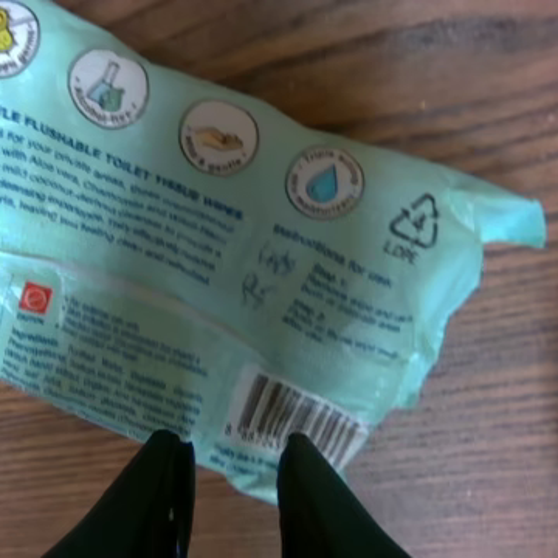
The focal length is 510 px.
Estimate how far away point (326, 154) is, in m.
0.090
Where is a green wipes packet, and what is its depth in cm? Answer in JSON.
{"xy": [192, 264], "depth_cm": 9.8}
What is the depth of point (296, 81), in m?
0.099
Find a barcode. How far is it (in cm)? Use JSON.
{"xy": [276, 409], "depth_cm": 10.6}
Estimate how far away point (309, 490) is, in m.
0.071
